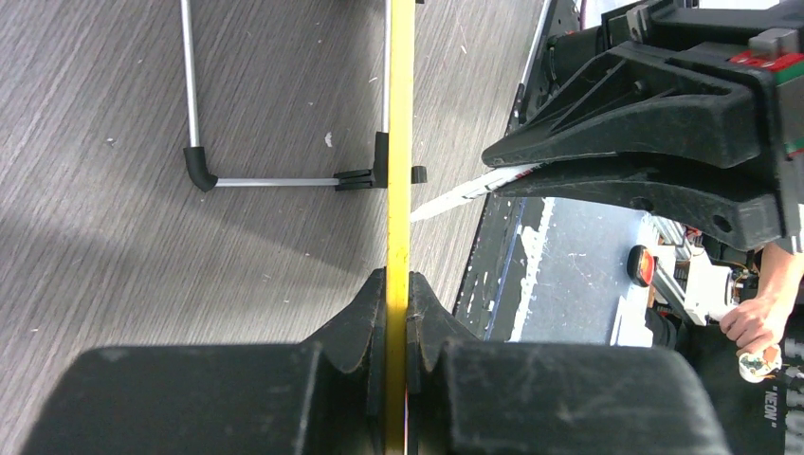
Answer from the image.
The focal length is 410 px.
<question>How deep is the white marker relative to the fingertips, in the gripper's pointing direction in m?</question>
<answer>around 0.074 meters</answer>
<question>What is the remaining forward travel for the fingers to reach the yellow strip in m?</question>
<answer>around 0.030 meters</answer>
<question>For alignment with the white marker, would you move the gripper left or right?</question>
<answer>right</answer>
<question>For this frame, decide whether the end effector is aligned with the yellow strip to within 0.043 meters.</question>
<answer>no</answer>
